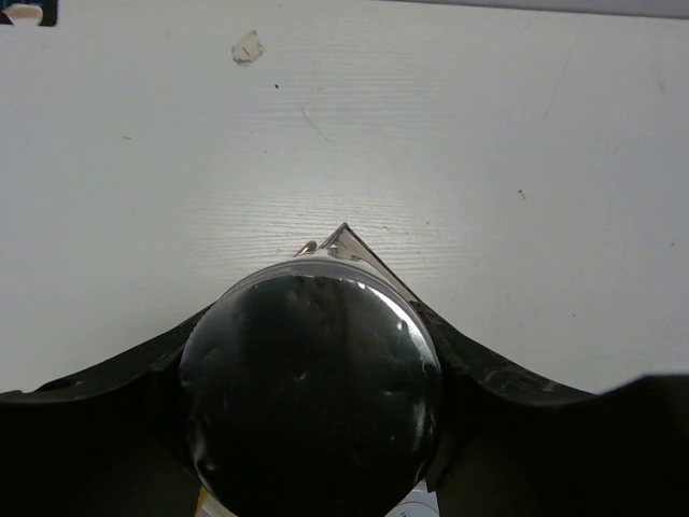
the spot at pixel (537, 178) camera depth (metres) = 0.374
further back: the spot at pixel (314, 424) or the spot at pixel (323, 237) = spot at pixel (323, 237)
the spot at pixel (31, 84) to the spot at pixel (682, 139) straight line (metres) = 0.572
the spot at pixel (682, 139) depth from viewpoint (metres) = 0.389
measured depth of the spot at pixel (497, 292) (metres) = 0.366
